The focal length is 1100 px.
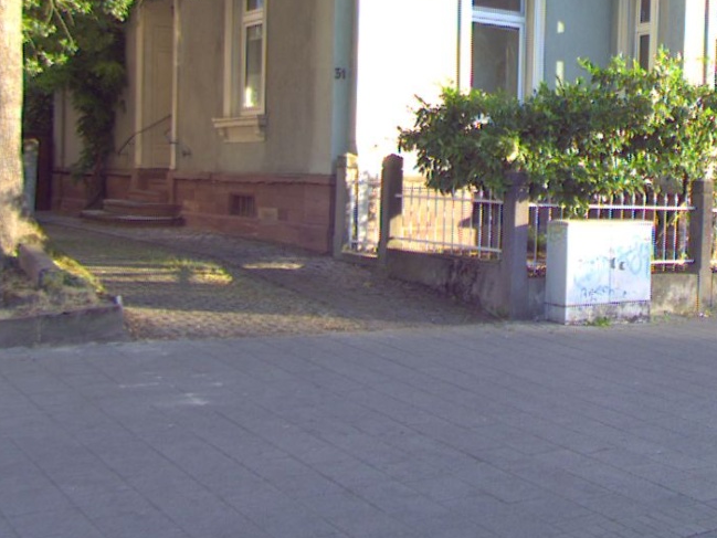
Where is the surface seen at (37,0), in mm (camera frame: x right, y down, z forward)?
(-3275, -2664, 11581)

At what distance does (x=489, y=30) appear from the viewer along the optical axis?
52.5 ft

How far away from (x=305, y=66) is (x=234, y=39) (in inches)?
96.1

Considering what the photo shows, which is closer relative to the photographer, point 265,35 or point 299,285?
point 299,285

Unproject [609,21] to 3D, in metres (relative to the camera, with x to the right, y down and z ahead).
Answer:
(3.65, -3.46, 15.52)

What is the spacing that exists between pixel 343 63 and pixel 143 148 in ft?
23.7

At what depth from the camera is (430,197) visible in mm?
14220

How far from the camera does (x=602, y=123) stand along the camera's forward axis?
1119 cm

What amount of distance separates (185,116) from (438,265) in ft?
24.8

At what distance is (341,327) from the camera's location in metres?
9.62

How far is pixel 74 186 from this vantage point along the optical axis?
23.2m

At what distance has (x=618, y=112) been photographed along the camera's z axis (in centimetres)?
1075

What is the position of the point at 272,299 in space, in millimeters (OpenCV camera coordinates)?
(-790, 277, 10533)

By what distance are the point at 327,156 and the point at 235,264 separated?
1.84 meters

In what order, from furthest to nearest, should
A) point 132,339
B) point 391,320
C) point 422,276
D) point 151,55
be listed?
point 151,55 > point 422,276 > point 391,320 > point 132,339

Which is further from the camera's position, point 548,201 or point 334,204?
point 334,204

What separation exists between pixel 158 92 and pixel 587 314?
37.4 feet

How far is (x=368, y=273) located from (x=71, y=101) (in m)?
11.0

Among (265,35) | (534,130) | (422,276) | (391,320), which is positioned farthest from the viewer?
(265,35)

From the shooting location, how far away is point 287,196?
14.6m

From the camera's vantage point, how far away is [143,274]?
11.6 metres

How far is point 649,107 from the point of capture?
10126 millimetres
